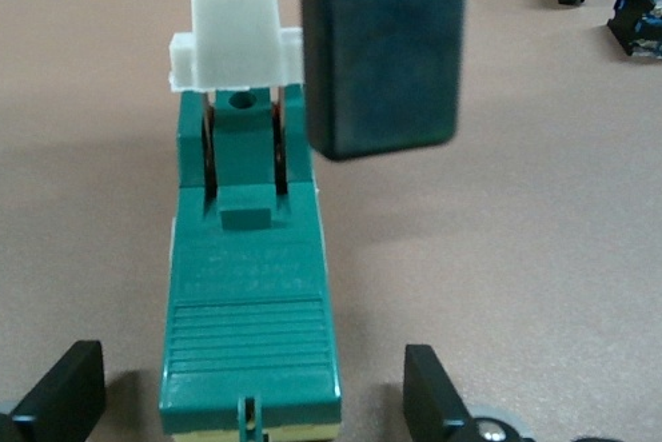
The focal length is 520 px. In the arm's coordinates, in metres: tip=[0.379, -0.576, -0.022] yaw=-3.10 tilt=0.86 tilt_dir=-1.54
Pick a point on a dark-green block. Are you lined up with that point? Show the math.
Dark-green block: pixel (250, 306)
Where the gripper would land if lowered vertically: (253, 375)
Error right in the picture ≈ 0.001 m
Error up in the picture ≈ 0.001 m
Picture right, in the arm's axes = (cos(yaw), sin(yaw)) = (cos(-3.10), sin(-3.10)) = (-0.999, -0.042)
Picture up, in the arm's axes = (-sin(yaw), cos(yaw)) = (0.042, -0.999)
Move = error right · picture right + error up · picture up = 0.001 · (-0.999, -0.042) + 0.001 · (0.042, -0.999) = (-0.001, -0.001) m
Goal = tip + move = (0.379, -0.576) + (-0.001, -0.001) = (0.378, -0.577) m
Distance to move = √((-0.001)² + (-0.001)²) = 0.001 m
Lined up (within 0.02 m)? 0.001 < 0.02, so yes
